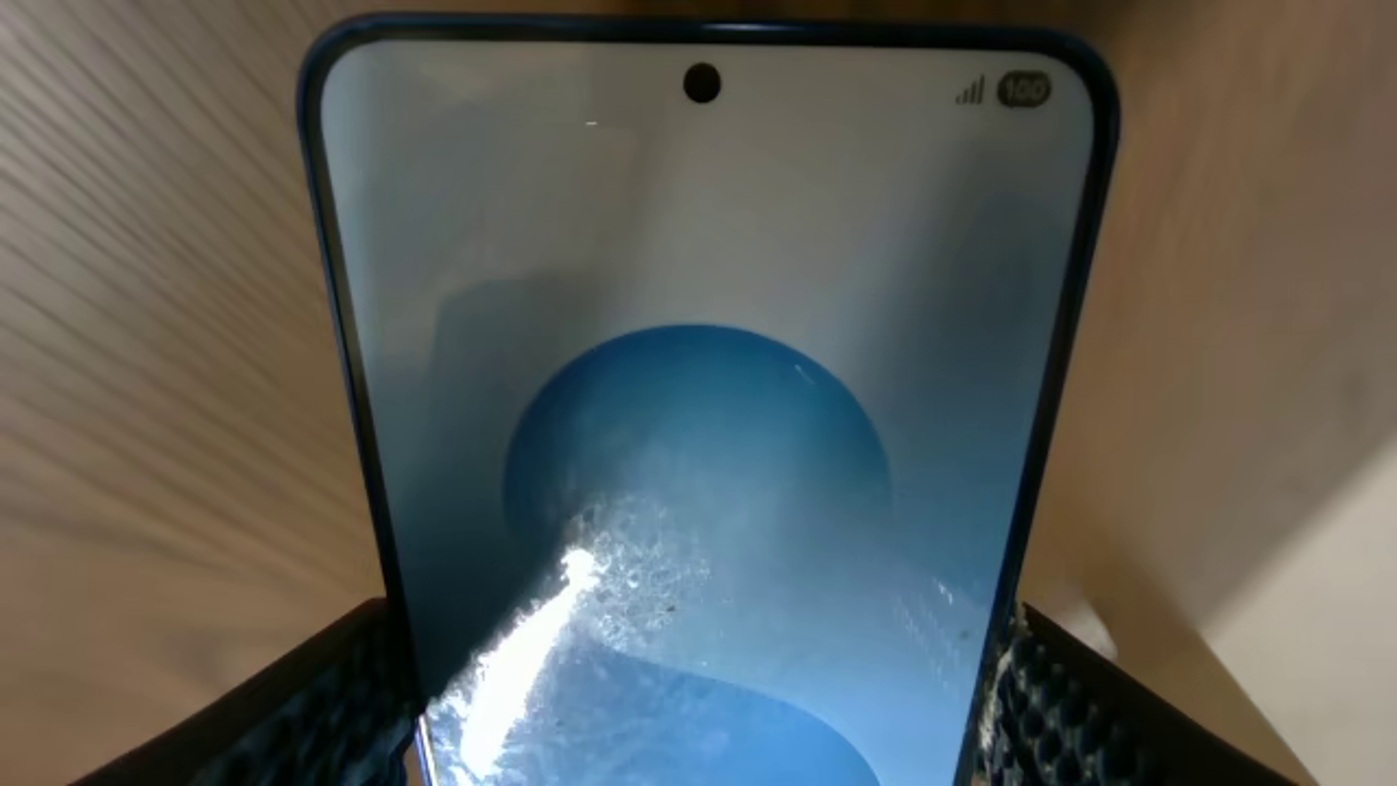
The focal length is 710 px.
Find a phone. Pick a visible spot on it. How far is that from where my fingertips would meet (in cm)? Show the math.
Where the fingertips would meet: at (697, 645), depth ≈ 9.5 cm
Phone: at (706, 239), depth ≈ 7.0 cm
Ahead = object depth − fingertip depth = 7.0 − 9.5 = -2.5 cm
Right of the fingertips ≈ 0.1 cm
Down from the fingertips ≈ -4.9 cm
Total distance = √(ahead² + right² + down²) = √((-2.5)² + 0.1² + (-4.9)²) = 5.5 cm
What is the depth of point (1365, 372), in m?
0.353
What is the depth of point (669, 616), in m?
0.087
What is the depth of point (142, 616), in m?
0.204
